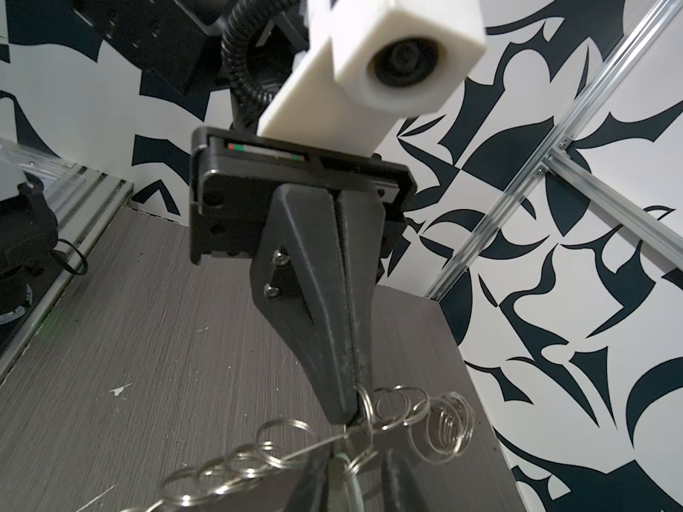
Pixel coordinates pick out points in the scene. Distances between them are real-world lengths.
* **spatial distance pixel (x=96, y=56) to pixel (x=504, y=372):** 88 centimetres
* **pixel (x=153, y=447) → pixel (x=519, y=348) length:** 63 centimetres
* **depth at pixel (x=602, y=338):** 52 centimetres
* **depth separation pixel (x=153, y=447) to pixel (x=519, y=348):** 28 centimetres
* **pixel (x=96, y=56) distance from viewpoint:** 55 centimetres
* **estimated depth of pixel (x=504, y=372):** 66 centimetres
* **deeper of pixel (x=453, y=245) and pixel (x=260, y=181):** pixel (x=453, y=245)
